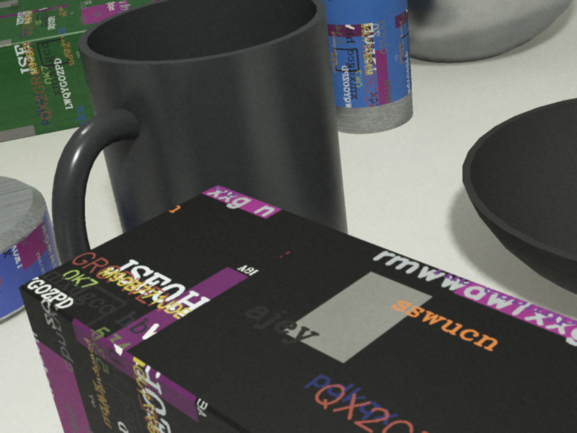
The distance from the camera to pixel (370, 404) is 0.160 metres.
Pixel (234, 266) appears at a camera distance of 0.209 metres.
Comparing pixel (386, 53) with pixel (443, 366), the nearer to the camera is pixel (443, 366).
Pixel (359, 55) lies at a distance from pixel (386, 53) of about 0.014 metres.
